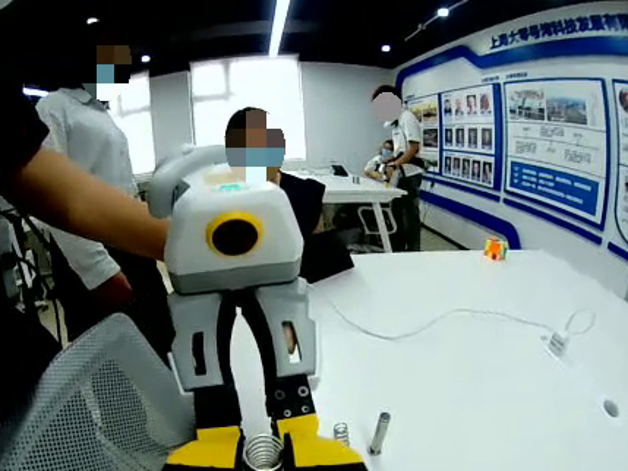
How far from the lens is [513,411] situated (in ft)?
0.978

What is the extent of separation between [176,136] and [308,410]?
16.319ft

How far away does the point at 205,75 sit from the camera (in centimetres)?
418.4

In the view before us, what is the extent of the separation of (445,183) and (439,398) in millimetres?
3693

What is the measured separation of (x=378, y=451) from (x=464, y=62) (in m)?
3.694

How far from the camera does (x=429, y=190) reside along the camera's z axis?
157.26 inches

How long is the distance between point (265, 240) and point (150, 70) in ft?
17.540

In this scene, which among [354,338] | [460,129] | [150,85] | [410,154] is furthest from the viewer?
[150,85]

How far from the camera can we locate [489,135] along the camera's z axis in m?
2.654

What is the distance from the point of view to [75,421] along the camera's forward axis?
0.538ft

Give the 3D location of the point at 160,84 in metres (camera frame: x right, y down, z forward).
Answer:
(-2.285, -2.542, 4.087)

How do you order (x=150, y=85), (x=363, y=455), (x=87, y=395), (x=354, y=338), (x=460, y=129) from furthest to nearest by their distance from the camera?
(x=150, y=85), (x=460, y=129), (x=354, y=338), (x=363, y=455), (x=87, y=395)

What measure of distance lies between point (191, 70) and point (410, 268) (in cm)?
479.4

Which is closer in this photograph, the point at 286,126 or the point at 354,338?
the point at 354,338

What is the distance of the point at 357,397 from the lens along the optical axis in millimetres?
347

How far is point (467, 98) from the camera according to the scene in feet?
9.438

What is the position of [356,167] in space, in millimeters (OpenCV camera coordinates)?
(681, -1080, 4788)

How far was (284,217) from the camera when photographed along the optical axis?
0.502 feet

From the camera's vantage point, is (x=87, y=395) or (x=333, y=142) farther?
(x=333, y=142)

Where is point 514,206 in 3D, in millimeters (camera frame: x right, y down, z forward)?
(1869, -346, 2440)

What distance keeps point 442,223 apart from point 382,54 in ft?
9.536

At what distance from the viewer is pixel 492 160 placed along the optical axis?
2681mm

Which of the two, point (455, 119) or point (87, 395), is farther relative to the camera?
point (455, 119)
